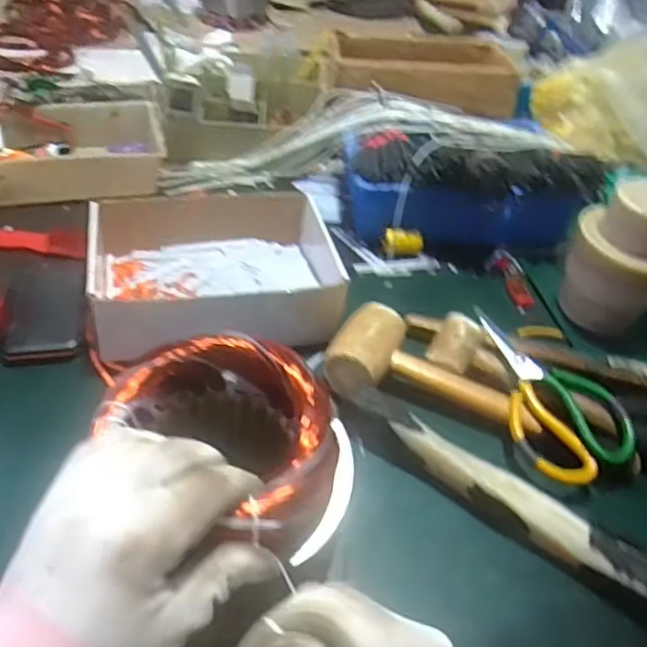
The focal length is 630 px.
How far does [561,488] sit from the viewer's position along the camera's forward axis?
1.835ft

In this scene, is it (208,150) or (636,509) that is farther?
(208,150)

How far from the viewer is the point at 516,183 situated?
0.737 meters

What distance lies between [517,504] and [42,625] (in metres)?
0.361

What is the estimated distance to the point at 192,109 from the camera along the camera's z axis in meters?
0.890

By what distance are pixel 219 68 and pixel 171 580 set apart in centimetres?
82.2

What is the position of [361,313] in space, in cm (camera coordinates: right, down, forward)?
(3.7, -1.0, 61.5)

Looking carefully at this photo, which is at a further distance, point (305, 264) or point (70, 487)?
point (305, 264)

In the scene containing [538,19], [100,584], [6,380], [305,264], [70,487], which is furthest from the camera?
[538,19]

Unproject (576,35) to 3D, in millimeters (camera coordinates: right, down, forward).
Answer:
(545, -619, 1357)

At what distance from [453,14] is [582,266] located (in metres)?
1.275

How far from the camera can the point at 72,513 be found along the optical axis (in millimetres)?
271

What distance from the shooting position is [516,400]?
570 millimetres

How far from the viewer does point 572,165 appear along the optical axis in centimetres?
77.3

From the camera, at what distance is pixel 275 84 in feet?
3.144

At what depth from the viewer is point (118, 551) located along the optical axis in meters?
0.256

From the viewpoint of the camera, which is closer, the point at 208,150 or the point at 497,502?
the point at 497,502

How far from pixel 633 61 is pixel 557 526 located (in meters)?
0.744

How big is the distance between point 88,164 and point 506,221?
0.558 metres

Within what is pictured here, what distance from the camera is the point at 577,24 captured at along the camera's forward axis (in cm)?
136.0

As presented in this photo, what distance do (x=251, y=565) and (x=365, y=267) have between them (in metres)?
0.525

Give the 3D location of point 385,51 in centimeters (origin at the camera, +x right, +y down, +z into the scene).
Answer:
(10.0, -44.0, 102.1)

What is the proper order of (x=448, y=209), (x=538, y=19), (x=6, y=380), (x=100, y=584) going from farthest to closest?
(x=538, y=19) → (x=448, y=209) → (x=6, y=380) → (x=100, y=584)
